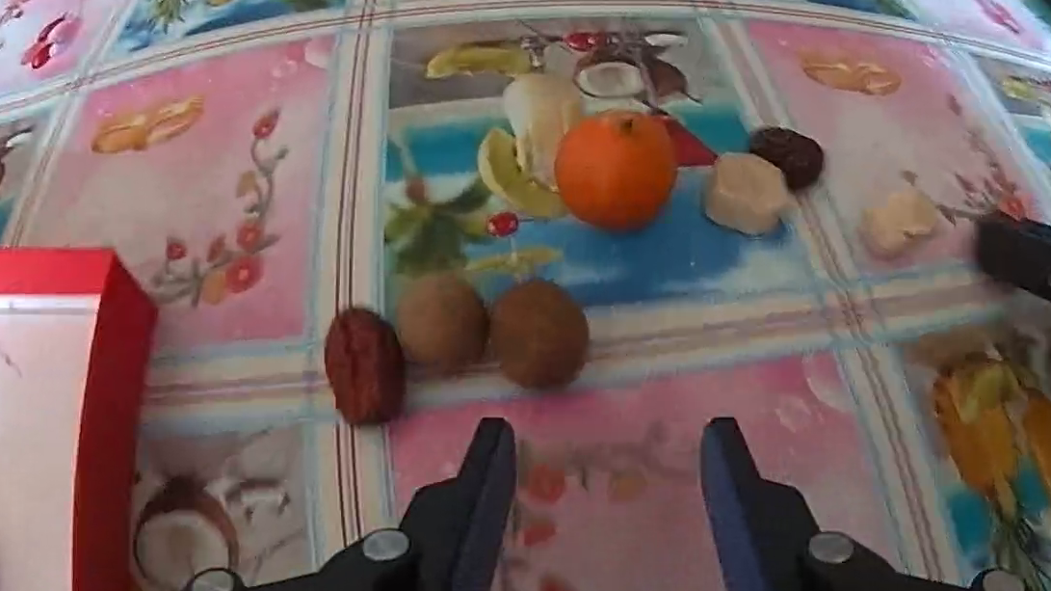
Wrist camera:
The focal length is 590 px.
**Question:** To check whether a tray fits between them, you run a ruler from the round brown fruit located at <538, 325> toward the pale knobbly fruit located at <747, 194>. Which way in the picture does it point, left or right?
A: left
B: right
**Answer:** B

**Question:** To stop the pale knobbly fruit located at <747, 194> from being pushed sideways into the round brown fruit located at <538, 325>, which side of the pale knobbly fruit located at <747, 194> should a stopper go on, left or right, as the camera sees it?
A: left
B: right
**Answer:** A

**Question:** Does a band rising from the image's bottom edge touch the round brown fruit located at <538, 325> before it touches the pale knobbly fruit located at <747, 194>?
A: yes
B: no
**Answer:** A

